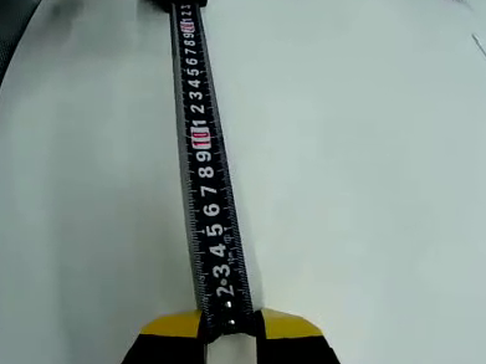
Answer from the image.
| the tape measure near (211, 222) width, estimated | 2.4 cm |
